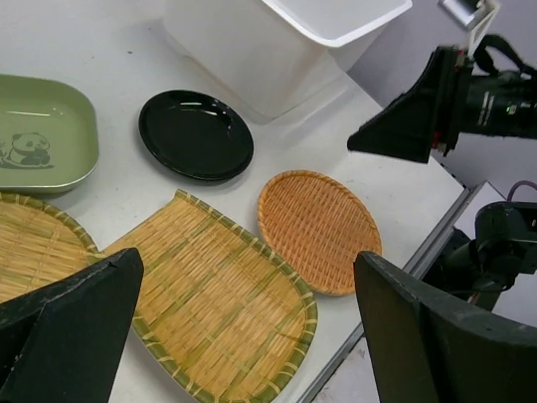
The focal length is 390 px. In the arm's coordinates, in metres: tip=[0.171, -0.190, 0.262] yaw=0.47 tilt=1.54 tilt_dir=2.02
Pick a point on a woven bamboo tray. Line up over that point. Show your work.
Woven bamboo tray: pixel (226, 317)
Spot straight below the gripper: (135, 394)
Gap right in the picture ~ 0.070 m
Gap up in the picture ~ 0.073 m
Picture right, in the arm's axes = (cos(yaw), sin(yaw)) = (cos(0.47), sin(0.47)) = (0.892, 0.453)
Picture up, in the arm's axes = (-sin(yaw), cos(yaw)) = (-0.453, 0.892)
Move = gap right * picture right + gap up * picture up = 0.070 * (0.892, 0.453) + 0.073 * (-0.453, 0.892) = (0.029, 0.097) m
Target = tip + move = (0.171, -0.190) + (0.029, 0.097) = (0.200, -0.093) m
Distance to move = sqrt(0.029**2 + 0.097**2) = 0.101 m
Lined up before the move (within 0.02 m)? 0.101 >= 0.02, so no
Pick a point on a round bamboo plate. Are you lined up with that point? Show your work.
Round bamboo plate: pixel (314, 223)
Spot straight below the gripper: (135, 394)
Gap right in the picture ~ 0.182 m
Gap up in the picture ~ 0.218 m
Picture right, in the arm's axes = (cos(yaw), sin(yaw)) = (cos(0.47), sin(0.47)) = (0.892, 0.453)
Picture up, in the arm's axes = (-sin(yaw), cos(yaw)) = (-0.453, 0.892)
Move = gap right * picture right + gap up * picture up = 0.182 * (0.892, 0.453) + 0.218 * (-0.453, 0.892) = (0.064, 0.277) m
Target = tip + move = (0.171, -0.190) + (0.064, 0.277) = (0.235, 0.087) m
Distance to move = sqrt(0.064**2 + 0.277**2) = 0.284 m
Lined up (within 0.02 m)? 0.284 >= 0.02, so no
